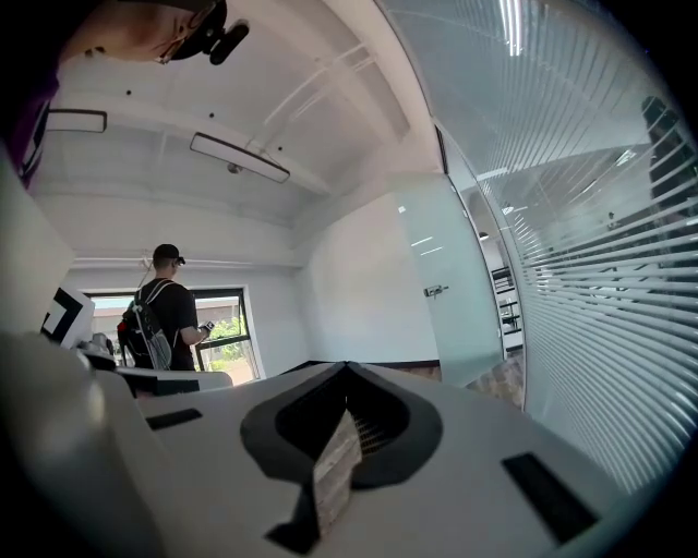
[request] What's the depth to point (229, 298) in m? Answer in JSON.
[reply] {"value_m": 2.63}
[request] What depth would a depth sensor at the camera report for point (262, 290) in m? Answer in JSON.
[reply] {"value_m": 2.82}
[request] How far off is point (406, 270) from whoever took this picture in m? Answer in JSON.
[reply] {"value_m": 2.10}
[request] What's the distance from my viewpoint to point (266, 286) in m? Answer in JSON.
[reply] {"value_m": 2.91}
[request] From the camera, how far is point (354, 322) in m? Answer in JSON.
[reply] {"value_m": 2.58}
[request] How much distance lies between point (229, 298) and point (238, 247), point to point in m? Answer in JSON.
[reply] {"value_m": 0.94}
